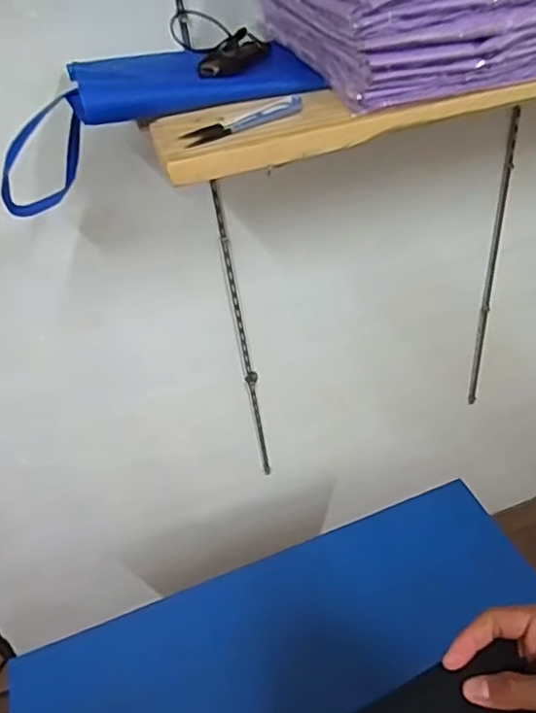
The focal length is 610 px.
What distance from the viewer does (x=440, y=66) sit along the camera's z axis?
56.2cm

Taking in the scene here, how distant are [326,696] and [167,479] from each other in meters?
0.58

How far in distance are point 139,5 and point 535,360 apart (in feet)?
3.73

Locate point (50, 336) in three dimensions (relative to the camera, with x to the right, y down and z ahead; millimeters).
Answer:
(-347, -30, 993)

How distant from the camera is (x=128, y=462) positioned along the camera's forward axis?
4.087 feet

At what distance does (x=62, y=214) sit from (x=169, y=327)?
0.867 feet

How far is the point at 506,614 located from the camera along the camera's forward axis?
0.43 metres

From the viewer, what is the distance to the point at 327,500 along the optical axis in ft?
4.60

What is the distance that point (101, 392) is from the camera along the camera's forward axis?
111.5 centimetres

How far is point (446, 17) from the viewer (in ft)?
1.77

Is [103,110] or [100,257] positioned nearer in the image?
[103,110]

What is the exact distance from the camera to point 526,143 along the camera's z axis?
1.18 meters

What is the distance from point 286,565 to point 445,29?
0.73 m

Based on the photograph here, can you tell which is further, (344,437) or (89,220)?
(344,437)

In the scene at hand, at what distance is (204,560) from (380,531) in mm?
622

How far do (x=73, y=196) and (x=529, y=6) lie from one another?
0.58 metres

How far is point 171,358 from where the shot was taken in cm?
110.2

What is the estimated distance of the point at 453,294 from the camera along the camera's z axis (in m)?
1.20

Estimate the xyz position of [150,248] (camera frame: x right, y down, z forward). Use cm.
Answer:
(-17.7, -16.2, 93.9)

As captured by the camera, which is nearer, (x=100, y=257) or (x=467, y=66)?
(x=467, y=66)

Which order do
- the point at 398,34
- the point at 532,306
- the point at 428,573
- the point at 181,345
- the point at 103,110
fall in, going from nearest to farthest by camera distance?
the point at 398,34 < the point at 103,110 < the point at 428,573 < the point at 181,345 < the point at 532,306

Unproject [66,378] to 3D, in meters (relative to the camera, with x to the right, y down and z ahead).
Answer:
(-0.347, 0.040, 1.068)

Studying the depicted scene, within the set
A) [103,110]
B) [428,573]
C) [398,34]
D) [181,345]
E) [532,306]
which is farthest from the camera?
[532,306]
